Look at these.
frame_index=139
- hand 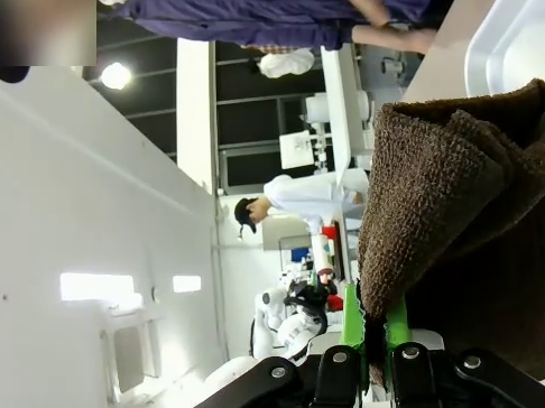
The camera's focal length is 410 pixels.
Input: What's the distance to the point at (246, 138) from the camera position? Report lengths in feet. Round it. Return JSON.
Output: {"value_ft": 23}
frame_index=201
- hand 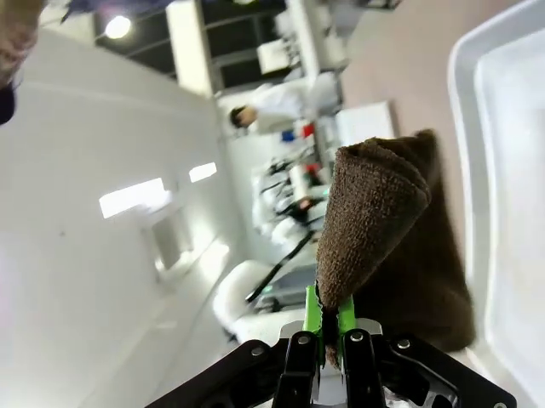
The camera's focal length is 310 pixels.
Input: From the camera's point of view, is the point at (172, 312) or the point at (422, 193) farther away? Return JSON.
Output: {"value": "point at (172, 312)"}
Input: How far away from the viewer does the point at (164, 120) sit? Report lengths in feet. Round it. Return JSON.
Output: {"value_ft": 12}
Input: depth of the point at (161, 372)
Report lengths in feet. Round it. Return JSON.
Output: {"value_ft": 8}
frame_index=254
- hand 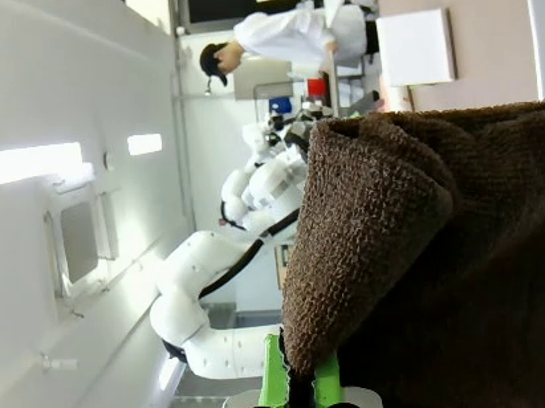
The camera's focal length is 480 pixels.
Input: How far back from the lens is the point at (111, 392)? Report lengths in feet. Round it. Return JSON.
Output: {"value_ft": 11}
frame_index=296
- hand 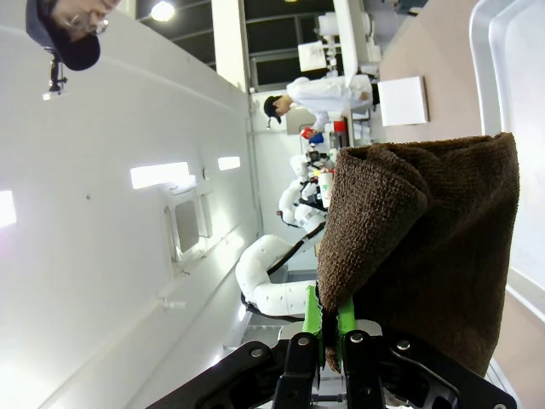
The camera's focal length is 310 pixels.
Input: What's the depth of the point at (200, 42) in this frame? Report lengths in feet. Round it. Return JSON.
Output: {"value_ft": 18}
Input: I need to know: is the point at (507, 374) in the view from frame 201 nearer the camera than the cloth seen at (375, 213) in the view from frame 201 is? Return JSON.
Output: {"value": false}
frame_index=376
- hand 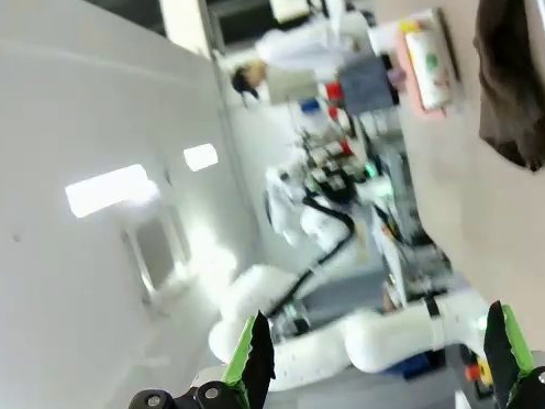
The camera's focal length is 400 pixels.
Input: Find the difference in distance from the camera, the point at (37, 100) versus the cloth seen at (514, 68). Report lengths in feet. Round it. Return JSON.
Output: {"value_ft": 6}
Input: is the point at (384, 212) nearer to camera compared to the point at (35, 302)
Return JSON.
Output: {"value": false}
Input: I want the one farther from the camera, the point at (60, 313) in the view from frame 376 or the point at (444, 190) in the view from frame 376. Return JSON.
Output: {"value": "point at (60, 313) in the view from frame 376"}
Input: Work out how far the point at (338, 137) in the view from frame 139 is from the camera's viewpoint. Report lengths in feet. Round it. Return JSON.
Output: {"value_ft": 7}
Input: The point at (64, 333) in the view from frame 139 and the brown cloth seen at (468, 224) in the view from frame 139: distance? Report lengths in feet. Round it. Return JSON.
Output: {"value_ft": 9}
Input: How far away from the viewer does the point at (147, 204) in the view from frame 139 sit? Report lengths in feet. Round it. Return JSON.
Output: {"value_ft": 13}
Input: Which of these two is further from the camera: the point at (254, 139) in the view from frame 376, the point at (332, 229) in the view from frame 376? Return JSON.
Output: {"value": "point at (254, 139) in the view from frame 376"}
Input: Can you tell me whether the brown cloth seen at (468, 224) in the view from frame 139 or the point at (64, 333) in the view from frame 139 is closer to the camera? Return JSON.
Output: {"value": "brown cloth seen at (468, 224) in the view from frame 139"}
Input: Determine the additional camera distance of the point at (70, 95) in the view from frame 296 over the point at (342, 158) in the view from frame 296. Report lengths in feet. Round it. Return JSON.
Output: {"value_ft": 5}
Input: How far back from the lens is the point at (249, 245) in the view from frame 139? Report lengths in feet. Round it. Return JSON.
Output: {"value_ft": 21}
